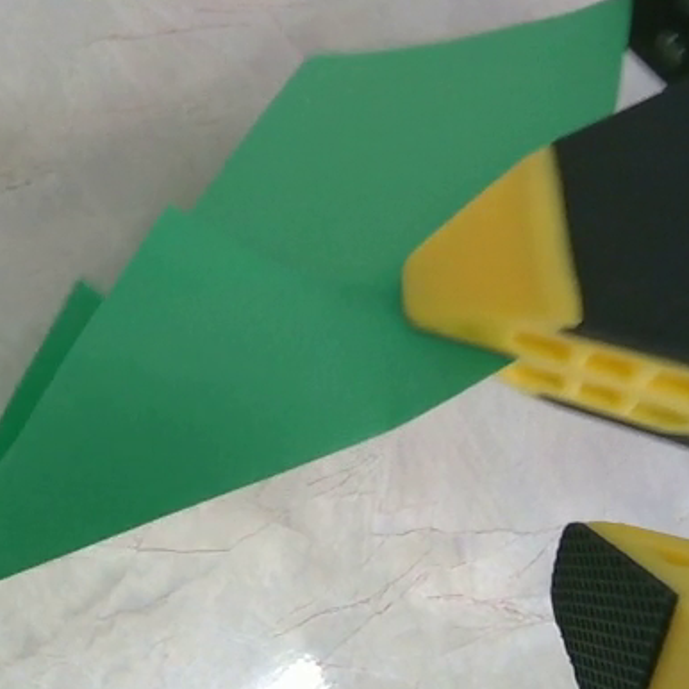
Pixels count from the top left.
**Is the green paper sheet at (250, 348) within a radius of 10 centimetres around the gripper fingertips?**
yes

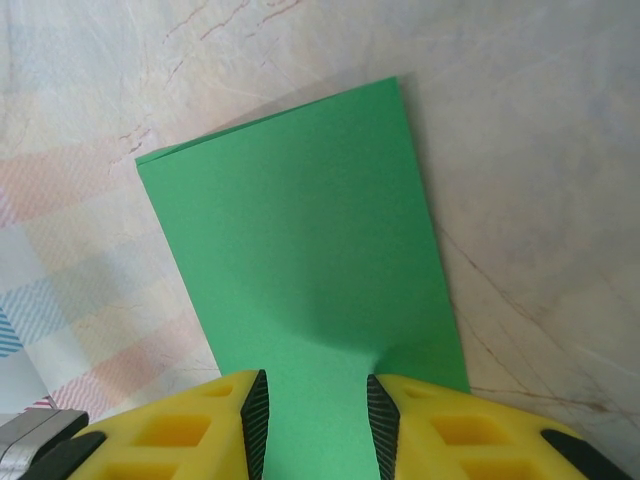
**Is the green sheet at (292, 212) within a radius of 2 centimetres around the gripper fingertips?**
no

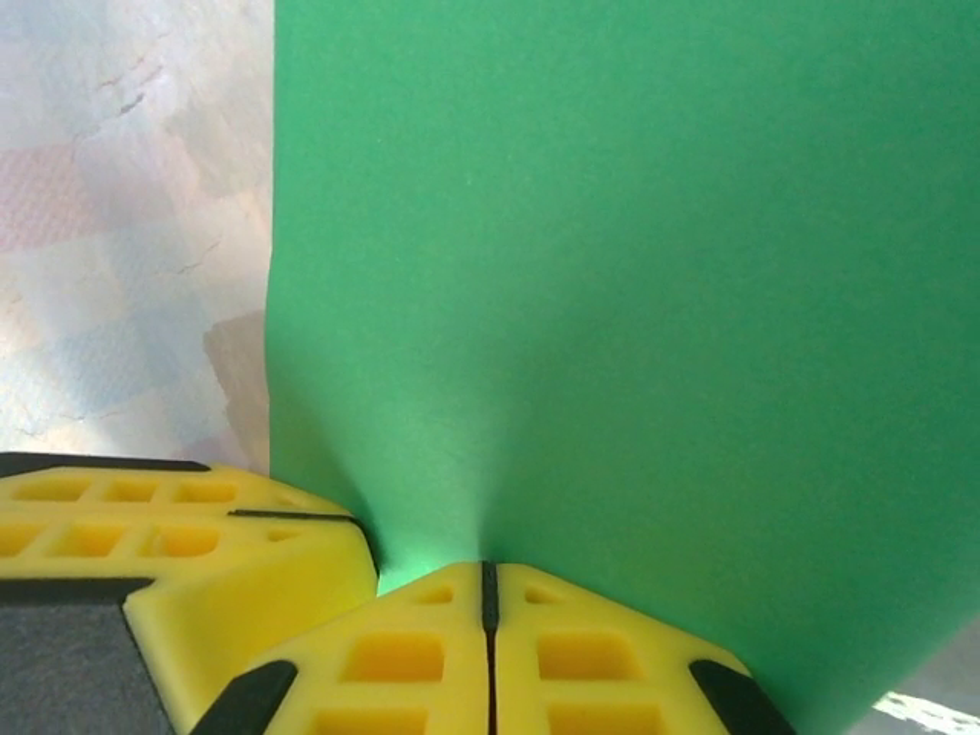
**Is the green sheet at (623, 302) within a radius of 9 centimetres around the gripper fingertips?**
yes

